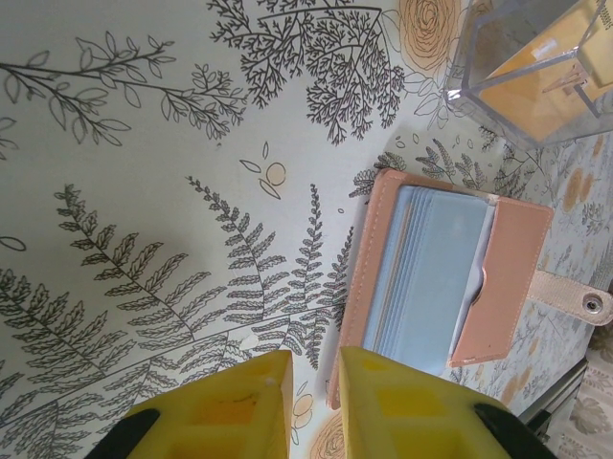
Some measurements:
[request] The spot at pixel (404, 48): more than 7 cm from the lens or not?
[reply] yes
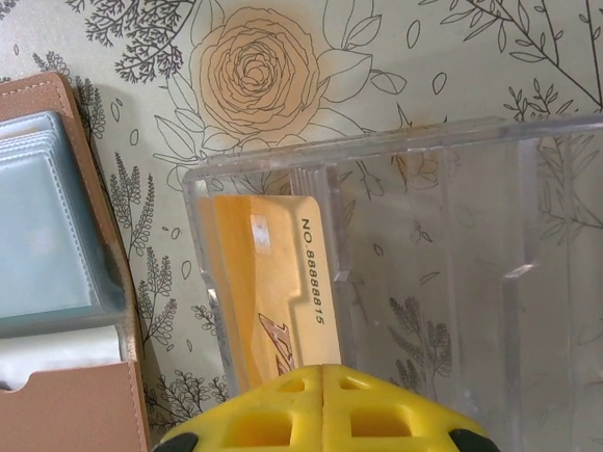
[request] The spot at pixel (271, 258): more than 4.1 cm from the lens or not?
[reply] yes
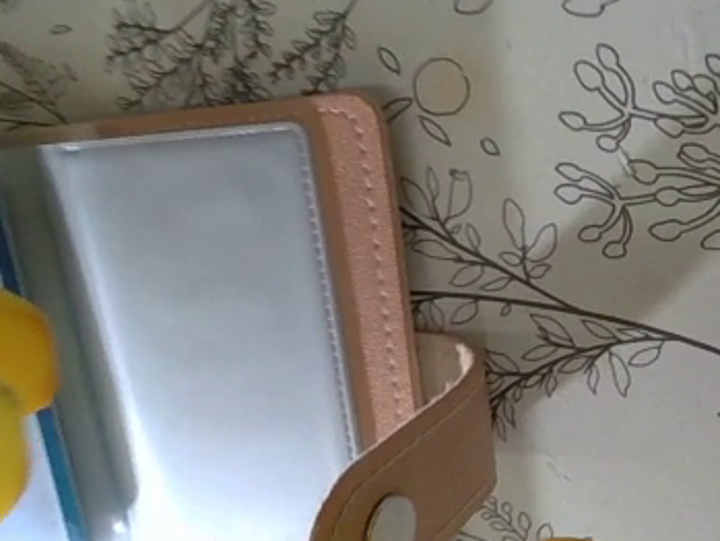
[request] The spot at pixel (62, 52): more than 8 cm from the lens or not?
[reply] yes
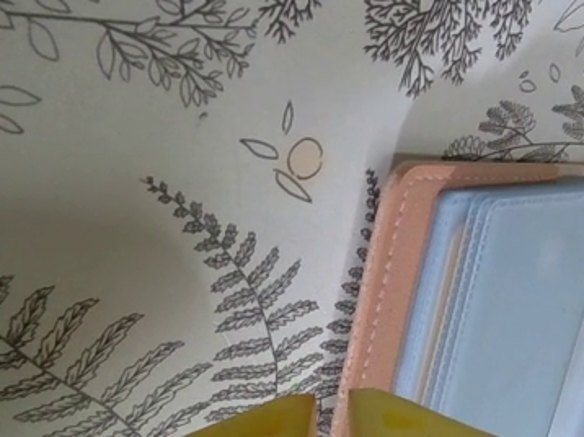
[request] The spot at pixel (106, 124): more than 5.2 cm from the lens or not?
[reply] yes
